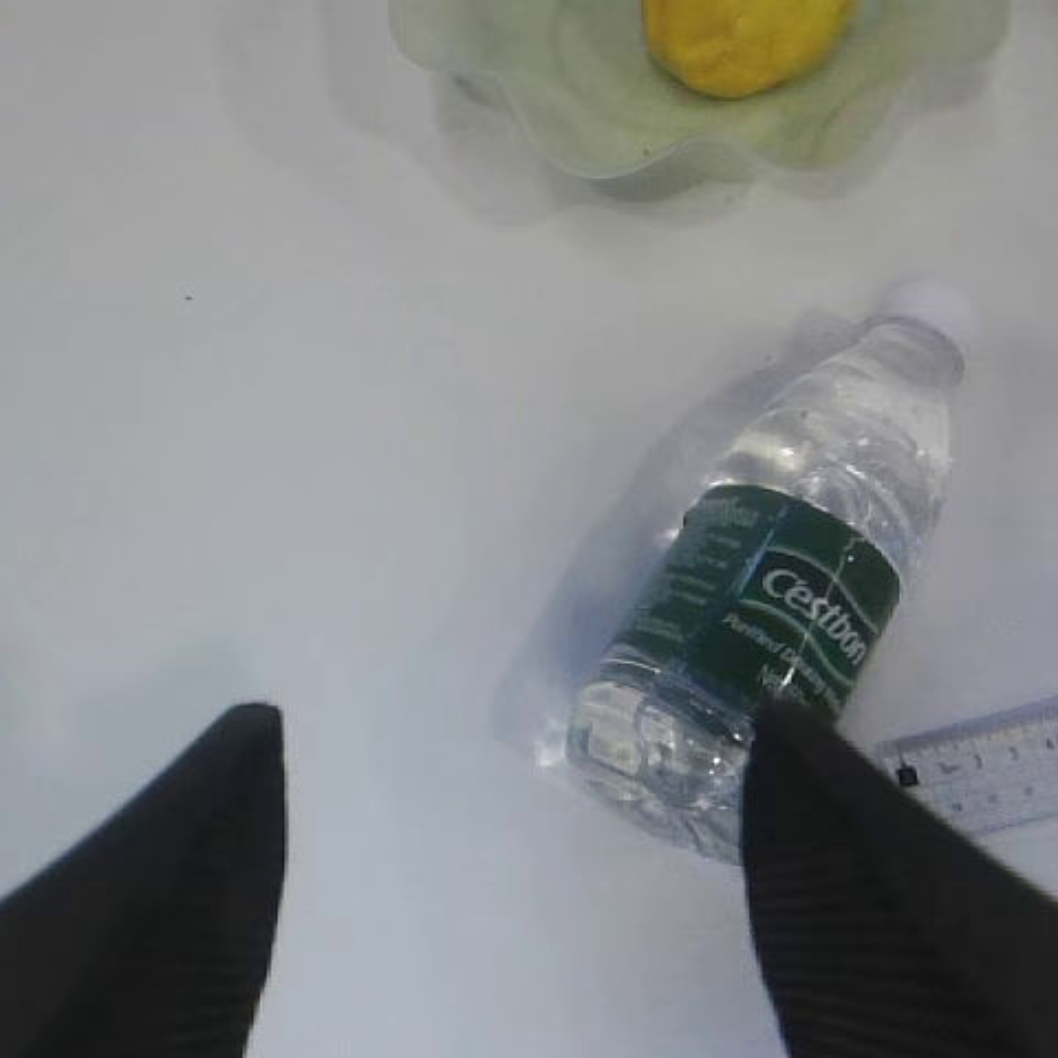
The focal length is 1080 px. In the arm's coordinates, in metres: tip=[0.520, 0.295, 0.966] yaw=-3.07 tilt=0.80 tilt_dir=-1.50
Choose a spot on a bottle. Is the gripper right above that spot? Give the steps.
Bottle: pixel (770, 596)
Going straight down, the gripper lands at: (507, 904)
Gap right in the image ≈ 0.065 m
Gap up in the image ≈ 0.069 m
Image right, in the arm's axes = (cos(yaw), sin(yaw)) = (cos(-3.07), sin(-3.07)) = (-0.997, -0.072)
Image up, in the arm's axes = (-sin(yaw), cos(yaw)) = (0.072, -0.997)
Move = gap right × image right + gap up × image up = 0.065 × (-0.997, -0.072) + 0.069 × (0.072, -0.997) = (-0.060, -0.073) m
New position = tip + move = (0.520, 0.295) + (-0.060, -0.073) = (0.460, 0.222) m
Length of the move = √((-0.060)² + (-0.073)²) = 0.094 m
Lined up (within 0.02 m)? 0.094 ≥ 0.02, so no
